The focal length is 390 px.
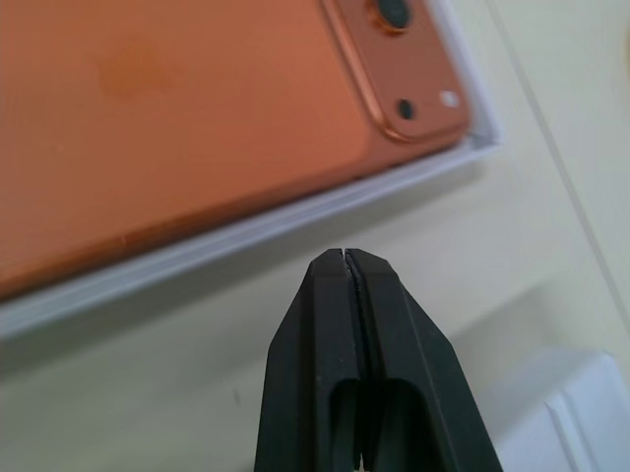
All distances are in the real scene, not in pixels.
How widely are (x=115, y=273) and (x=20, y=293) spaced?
21 millimetres

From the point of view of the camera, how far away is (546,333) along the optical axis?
6.84 inches

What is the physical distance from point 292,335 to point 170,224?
0.05m

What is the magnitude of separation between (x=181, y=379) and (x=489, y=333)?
0.398 ft

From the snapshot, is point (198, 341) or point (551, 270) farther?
point (551, 270)

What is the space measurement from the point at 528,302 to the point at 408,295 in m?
0.13

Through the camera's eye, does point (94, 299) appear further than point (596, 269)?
No

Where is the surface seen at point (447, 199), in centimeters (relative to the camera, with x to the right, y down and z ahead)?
(5.7, -1.5, 16.1)

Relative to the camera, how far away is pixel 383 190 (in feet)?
0.47

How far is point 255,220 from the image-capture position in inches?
4.46

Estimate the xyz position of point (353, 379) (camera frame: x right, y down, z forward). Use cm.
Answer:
(0.7, 2.2, 5.8)

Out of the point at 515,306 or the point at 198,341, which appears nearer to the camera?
the point at 198,341

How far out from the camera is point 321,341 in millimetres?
63

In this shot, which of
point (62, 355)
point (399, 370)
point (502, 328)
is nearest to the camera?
point (399, 370)

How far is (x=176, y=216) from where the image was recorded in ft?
0.34

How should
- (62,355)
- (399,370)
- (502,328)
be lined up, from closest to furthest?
1. (399,370)
2. (62,355)
3. (502,328)

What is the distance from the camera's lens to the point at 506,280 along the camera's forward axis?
0.17 meters

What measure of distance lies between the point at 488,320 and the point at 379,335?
4.61 inches

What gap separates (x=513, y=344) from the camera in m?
0.16

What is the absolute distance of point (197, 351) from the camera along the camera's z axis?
10.5cm

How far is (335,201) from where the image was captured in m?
0.13

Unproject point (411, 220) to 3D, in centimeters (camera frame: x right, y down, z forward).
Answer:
(3.9, -0.6, 15.0)
